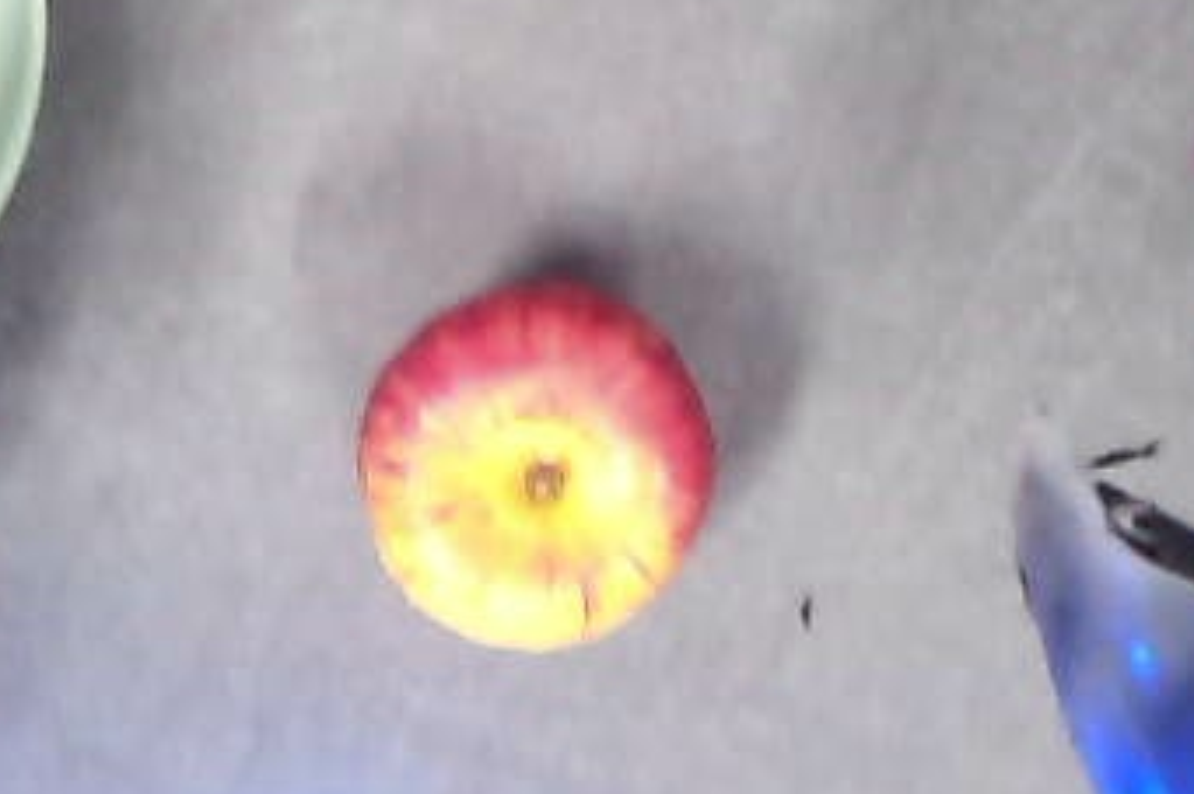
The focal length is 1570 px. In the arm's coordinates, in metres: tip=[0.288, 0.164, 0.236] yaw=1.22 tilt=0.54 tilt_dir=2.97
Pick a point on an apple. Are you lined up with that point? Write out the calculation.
Apple: at (540, 438)
Where the gripper would land: (572, 465)
Offset right in the image ≈ -0.006 m
Offset up in the image ≈ 0.004 m
Image right, in the arm's axes = (cos(yaw), sin(yaw)) = (cos(1.22), sin(1.22)) = (0.344, 0.939)
Image up, in the arm's axes = (-sin(yaw), cos(yaw)) = (-0.939, 0.344)
Move = offset right × image right + offset up × image up = -0.006 × (0.344, 0.939) + 0.004 × (-0.939, 0.344) = (-0.006, -0.004) m
Target = tip + move = (0.288, 0.164) + (-0.006, -0.004) = (0.282, 0.160) m
Length of the move = √((-0.006)² + (-0.004)²) = 0.007 m
Lined up (within 0.02 m)? 0.007 < 0.02, so yes
